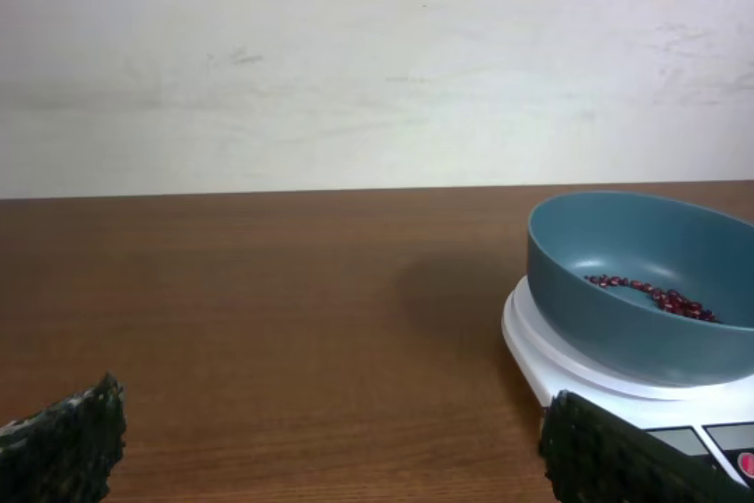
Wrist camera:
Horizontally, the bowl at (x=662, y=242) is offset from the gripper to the right.
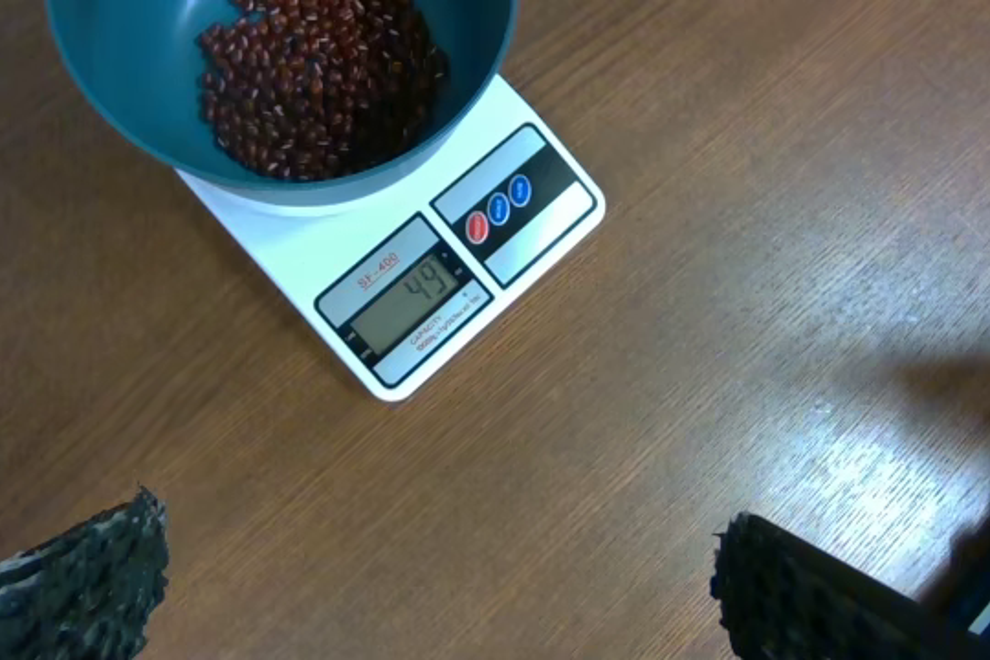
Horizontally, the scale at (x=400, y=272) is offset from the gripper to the left.
